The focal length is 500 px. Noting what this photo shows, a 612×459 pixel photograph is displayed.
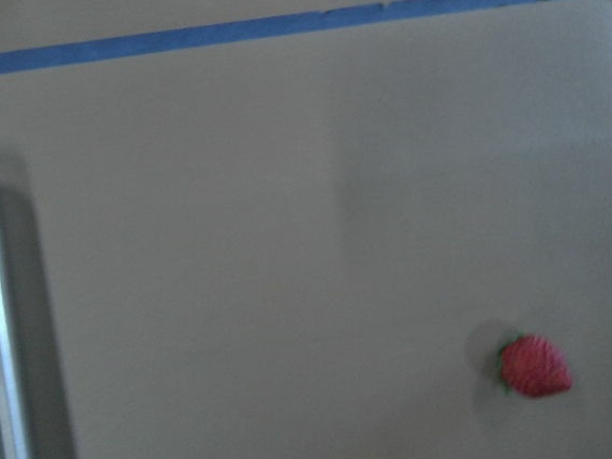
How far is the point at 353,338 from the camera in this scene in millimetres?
260

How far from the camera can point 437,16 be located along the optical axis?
262mm

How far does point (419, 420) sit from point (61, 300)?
19.1 centimetres

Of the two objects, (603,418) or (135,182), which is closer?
(135,182)

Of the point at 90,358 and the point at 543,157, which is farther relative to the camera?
the point at 543,157

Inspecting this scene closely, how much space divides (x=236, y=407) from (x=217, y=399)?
0.40 inches

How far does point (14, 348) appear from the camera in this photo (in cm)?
22.4

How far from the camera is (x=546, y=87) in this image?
27.2 cm

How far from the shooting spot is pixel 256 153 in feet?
0.822

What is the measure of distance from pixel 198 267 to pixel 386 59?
0.142 meters

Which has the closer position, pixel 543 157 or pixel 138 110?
pixel 138 110

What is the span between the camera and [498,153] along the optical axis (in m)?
0.269

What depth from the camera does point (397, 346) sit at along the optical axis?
0.863 feet

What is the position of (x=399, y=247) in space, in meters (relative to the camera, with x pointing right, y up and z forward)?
(0.048, -0.010, 0.262)

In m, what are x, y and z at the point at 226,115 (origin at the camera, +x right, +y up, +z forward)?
(-0.039, 0.056, 0.248)

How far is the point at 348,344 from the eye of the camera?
259mm

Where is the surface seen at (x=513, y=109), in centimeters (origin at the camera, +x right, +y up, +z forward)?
(10.9, 6.4, 26.9)

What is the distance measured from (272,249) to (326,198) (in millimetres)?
37

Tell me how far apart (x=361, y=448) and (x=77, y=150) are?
206 mm

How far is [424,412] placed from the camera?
0.266 metres

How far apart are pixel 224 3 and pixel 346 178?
105mm
